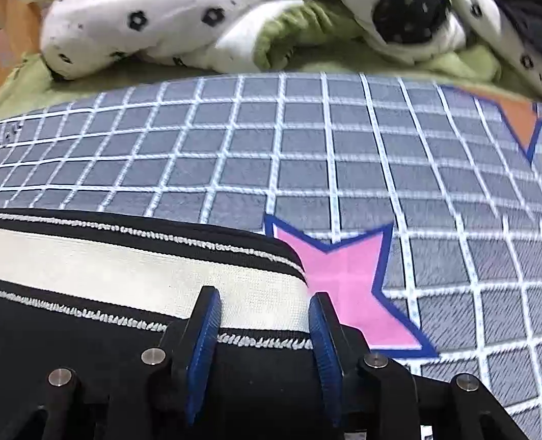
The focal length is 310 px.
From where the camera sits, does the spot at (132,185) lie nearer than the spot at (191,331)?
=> no
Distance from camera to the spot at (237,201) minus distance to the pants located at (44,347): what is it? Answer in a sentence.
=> Along the optical axis, the spot at (237,201) is offset behind the pants located at (44,347) by 4.6 inches.
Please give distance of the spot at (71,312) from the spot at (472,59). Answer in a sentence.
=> The 3D distance between the spot at (71,312) and the spot at (472,59) comes to 22.8 inches.
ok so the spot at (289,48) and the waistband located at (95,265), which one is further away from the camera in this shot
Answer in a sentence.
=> Between the spot at (289,48) and the waistband located at (95,265), the greater distance from the camera belongs to the spot at (289,48).
